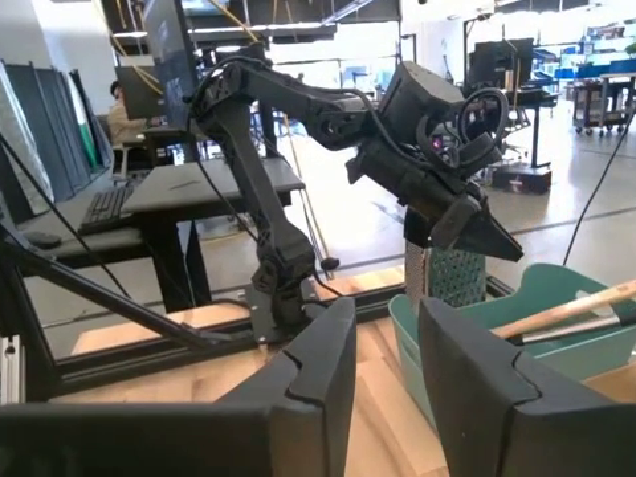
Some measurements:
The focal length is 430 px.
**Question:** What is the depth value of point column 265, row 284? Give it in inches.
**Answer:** 27.0 in.

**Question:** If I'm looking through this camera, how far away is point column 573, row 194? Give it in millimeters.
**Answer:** 3880 mm.

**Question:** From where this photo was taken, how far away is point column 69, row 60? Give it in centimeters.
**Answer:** 535.4 cm.

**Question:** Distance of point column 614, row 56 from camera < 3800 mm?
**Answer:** No.

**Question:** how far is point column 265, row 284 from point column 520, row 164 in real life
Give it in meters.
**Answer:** 4.260 m.

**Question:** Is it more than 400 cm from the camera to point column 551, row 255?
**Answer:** No.

